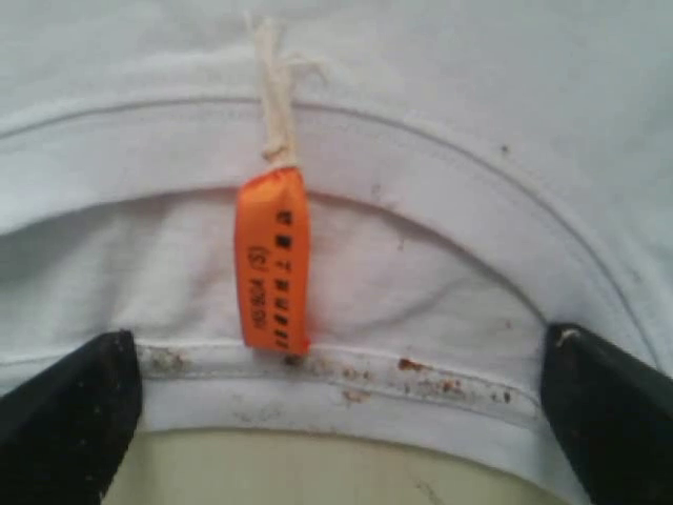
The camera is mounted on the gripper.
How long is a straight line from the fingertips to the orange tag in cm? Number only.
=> 3.1
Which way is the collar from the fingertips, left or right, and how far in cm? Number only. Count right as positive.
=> 2.2
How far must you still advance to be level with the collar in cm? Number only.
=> 1.1
